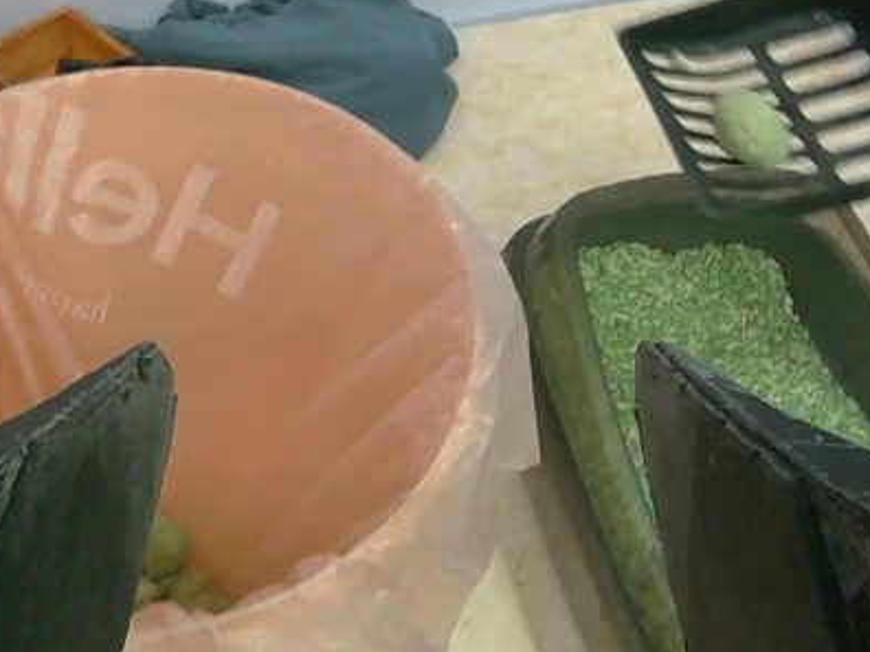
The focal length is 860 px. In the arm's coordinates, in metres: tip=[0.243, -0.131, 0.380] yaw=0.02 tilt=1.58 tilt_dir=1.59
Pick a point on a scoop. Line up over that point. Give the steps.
Scoop: at (807, 88)
Going straight down, the gripper lands at: (355, 609)
Error right in the image ~ 0.169 m
Error up in the image ~ 0.192 m
Image right, in the arm's axes = (cos(yaw), sin(yaw)) = (cos(0.02), sin(0.02)) = (1.000, 0.020)
Image up, in the arm's axes = (-sin(yaw), cos(yaw)) = (-0.020, 1.000)
Move = error right * image right + error up * image up = 0.169 * (1.000, 0.020) + 0.192 * (-0.020, 1.000) = (0.165, 0.195) m
Goal = tip + move = (0.243, -0.131) + (0.165, 0.195) = (0.408, 0.064) m
Length of the move = sqrt(0.165**2 + 0.195**2) = 0.255 m
Lined up already (within 0.02 m)? 0.255 >= 0.02, so no
